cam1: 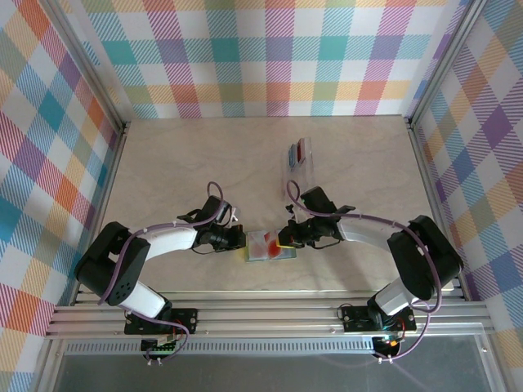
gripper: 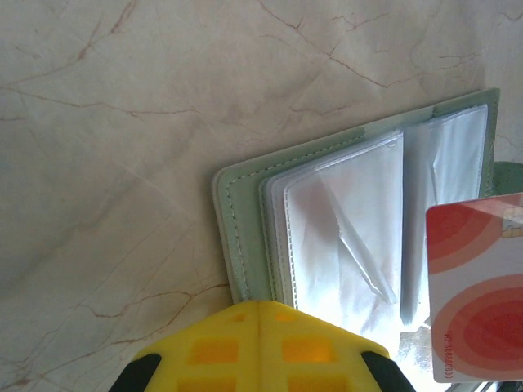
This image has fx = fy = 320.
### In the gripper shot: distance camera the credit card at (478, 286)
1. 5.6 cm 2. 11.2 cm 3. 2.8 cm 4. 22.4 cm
2.

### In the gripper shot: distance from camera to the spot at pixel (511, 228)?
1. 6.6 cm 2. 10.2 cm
2.

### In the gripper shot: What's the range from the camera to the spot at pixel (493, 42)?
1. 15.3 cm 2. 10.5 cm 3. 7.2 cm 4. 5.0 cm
1.

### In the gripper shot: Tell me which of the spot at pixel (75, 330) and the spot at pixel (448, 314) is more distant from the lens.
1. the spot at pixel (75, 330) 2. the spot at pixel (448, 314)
2.

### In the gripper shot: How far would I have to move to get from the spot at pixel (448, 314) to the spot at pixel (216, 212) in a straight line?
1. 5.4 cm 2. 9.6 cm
2.

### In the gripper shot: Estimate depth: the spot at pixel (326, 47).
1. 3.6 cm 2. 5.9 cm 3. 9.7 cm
3.

